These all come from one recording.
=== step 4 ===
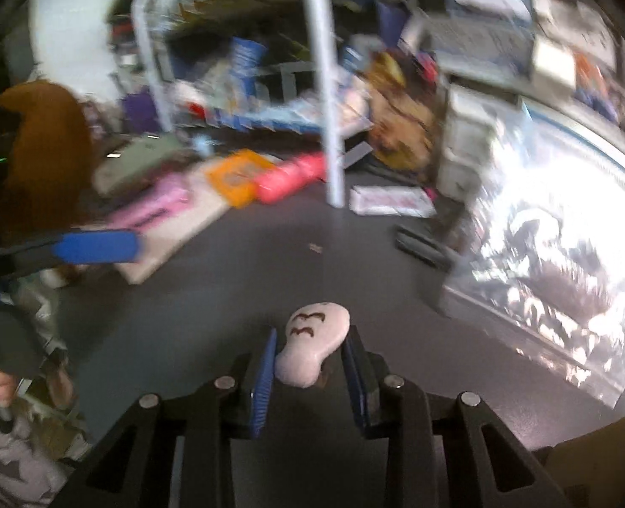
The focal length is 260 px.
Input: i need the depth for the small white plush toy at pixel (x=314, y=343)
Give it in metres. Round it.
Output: 0.10 m
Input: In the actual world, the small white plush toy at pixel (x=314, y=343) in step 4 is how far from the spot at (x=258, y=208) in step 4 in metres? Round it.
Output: 0.20 m
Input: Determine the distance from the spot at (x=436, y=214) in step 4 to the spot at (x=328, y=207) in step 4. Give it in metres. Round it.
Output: 0.11 m
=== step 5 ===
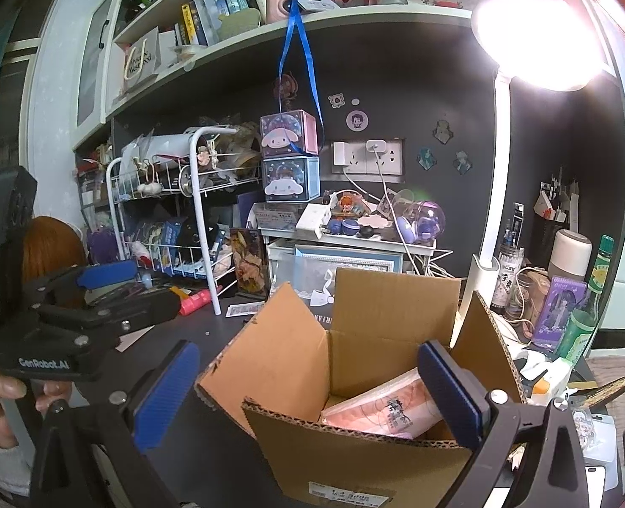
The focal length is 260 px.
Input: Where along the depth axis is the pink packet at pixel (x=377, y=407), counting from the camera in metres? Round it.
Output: 0.20 m
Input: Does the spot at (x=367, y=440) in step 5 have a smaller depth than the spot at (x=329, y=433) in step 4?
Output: yes
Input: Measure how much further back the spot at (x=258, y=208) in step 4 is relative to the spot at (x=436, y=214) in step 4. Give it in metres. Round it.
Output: 0.04 m
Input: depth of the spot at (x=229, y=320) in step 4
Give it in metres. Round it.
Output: 0.18 m
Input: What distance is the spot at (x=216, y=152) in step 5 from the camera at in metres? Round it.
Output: 0.47 m
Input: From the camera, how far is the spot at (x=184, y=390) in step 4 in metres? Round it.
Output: 0.14 m
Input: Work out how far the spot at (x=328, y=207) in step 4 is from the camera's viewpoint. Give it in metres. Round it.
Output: 0.26 m
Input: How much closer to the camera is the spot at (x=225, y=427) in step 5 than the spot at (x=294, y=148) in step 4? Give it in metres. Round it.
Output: 0.11 m
